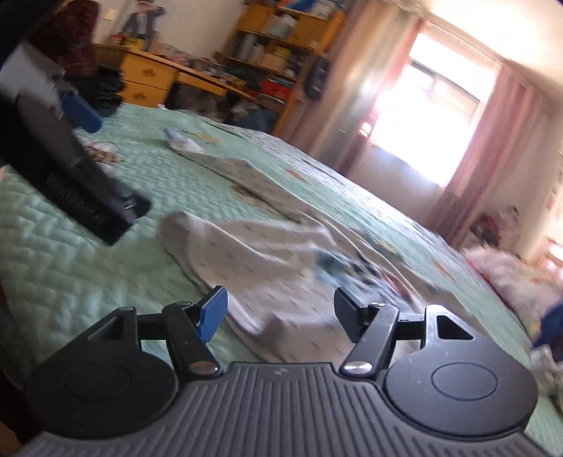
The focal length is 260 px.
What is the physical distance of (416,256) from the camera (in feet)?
2.265

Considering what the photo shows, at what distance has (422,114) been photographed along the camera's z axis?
259.8 centimetres

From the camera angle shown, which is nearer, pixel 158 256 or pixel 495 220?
pixel 158 256

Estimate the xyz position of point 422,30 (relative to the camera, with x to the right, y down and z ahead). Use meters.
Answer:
(1.446, -2.056, 1.834)

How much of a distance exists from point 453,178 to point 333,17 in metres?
1.924

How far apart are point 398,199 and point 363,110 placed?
943 mm

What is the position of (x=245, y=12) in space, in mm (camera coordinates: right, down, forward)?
(-389, -2273, 2050)

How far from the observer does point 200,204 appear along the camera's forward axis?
337mm

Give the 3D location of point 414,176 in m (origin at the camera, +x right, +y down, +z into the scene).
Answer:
(1.305, -0.518, 2.324)

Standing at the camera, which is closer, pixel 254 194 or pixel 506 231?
pixel 254 194

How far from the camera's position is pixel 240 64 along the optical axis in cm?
225.6

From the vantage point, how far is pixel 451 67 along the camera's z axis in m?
2.148

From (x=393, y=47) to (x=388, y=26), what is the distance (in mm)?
271

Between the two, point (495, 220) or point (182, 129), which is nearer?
point (182, 129)

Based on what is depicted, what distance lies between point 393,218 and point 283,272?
102.9 cm

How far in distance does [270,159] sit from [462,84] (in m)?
3.078

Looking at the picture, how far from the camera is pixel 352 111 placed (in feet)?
7.539

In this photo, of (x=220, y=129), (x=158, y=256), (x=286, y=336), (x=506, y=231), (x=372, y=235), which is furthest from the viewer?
(x=506, y=231)

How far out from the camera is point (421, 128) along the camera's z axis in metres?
2.481

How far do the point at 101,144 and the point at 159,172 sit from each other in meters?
0.125

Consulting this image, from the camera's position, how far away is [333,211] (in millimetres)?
654

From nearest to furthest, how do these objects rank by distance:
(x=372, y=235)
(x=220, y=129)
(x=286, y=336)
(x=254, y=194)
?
(x=286, y=336)
(x=254, y=194)
(x=372, y=235)
(x=220, y=129)

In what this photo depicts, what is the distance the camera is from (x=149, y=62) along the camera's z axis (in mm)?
1160
